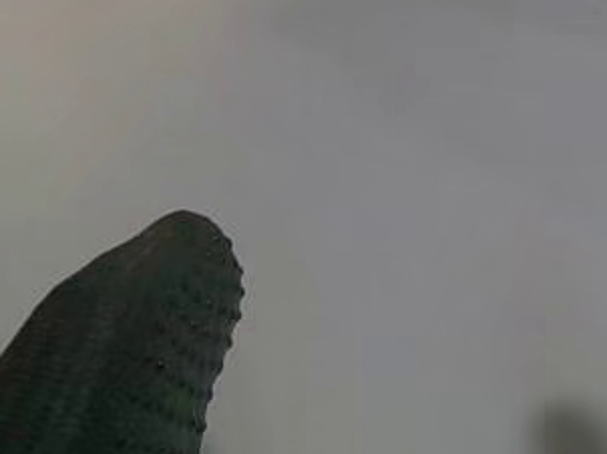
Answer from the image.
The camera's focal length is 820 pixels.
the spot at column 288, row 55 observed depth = 25.7 centimetres
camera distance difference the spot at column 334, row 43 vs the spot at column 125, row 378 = 19.2 centimetres
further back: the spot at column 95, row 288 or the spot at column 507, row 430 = the spot at column 507, row 430
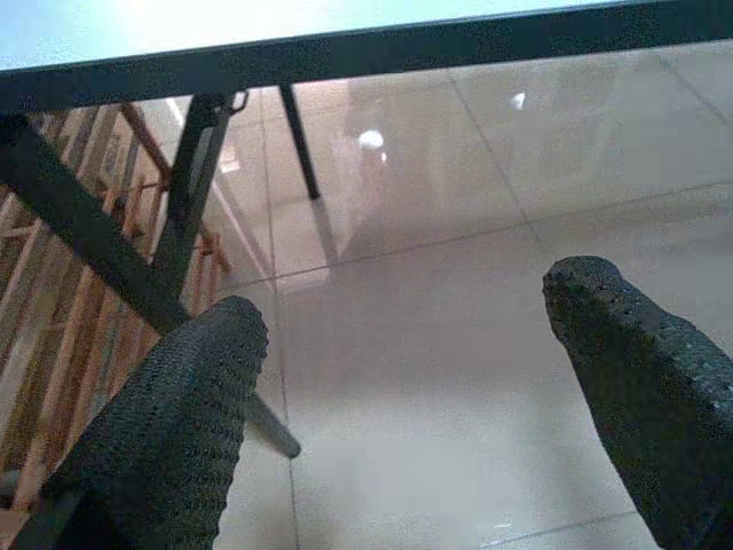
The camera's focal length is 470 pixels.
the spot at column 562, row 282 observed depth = 9.0 centimetres
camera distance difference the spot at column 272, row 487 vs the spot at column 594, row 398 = 61.6 centimetres
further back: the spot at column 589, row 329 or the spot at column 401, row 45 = the spot at column 401, row 45
